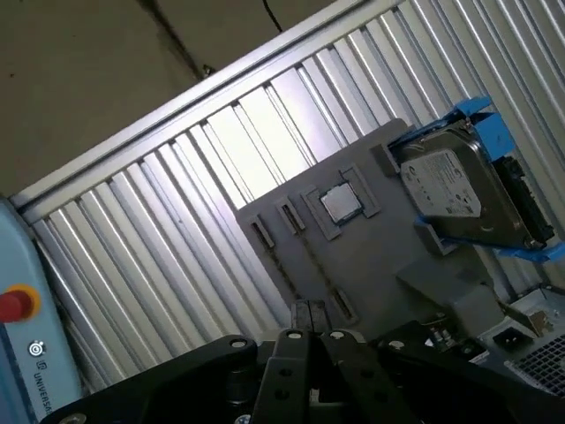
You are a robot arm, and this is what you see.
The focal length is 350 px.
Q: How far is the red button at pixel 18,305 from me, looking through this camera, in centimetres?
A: ~33cm
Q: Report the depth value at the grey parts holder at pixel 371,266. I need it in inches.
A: ~15in
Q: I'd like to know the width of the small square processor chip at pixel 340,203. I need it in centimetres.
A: ~3cm
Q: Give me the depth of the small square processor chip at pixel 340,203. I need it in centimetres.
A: ~36cm
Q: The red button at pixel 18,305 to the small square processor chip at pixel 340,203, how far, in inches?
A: ~13in
